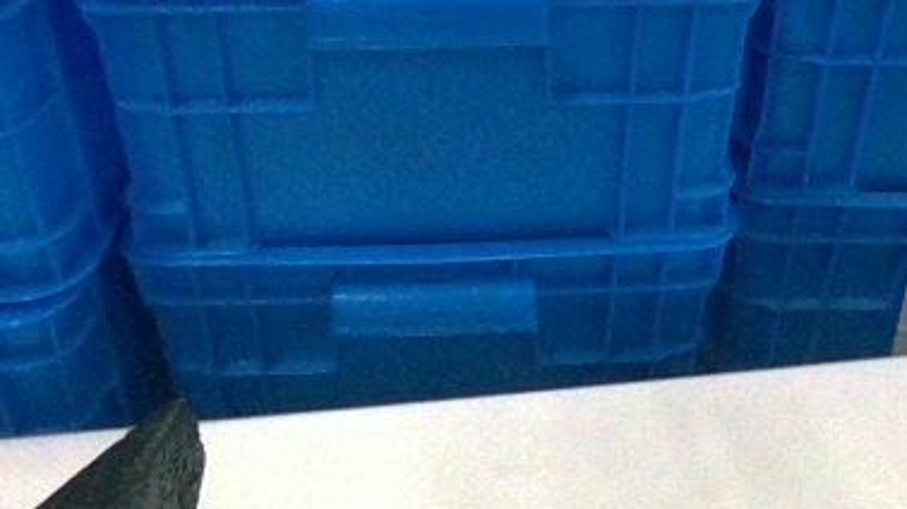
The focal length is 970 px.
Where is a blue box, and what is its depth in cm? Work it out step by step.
Location: (485, 80)
Endpoints: (92, 25), (756, 4)
Apparent size = √((756 − 92)² + (25 − 4)²) = 664 px
Physical size ≈ 29.1 cm
Distance = focal length × physical size ÷ apparent size = 970 × 29.1 ÷ 664 = 42.5 cm
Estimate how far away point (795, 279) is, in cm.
56.0
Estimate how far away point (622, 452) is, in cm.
43.8
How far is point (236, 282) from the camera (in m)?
0.483
